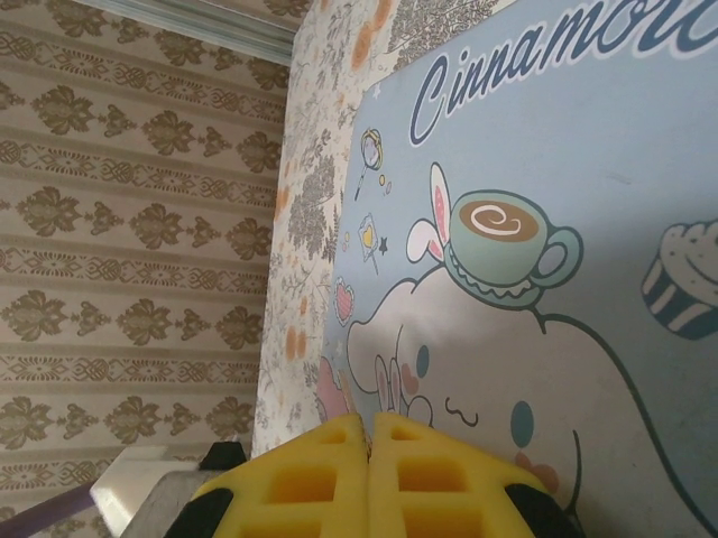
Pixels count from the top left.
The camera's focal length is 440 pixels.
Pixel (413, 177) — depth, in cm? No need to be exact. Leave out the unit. 13
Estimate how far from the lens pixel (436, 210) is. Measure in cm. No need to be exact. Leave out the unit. 11
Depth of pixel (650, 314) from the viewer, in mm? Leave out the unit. 62
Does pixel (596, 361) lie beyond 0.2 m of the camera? No
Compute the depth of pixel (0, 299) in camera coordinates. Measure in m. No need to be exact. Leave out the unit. 0.57
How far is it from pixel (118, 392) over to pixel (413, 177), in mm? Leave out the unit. 645
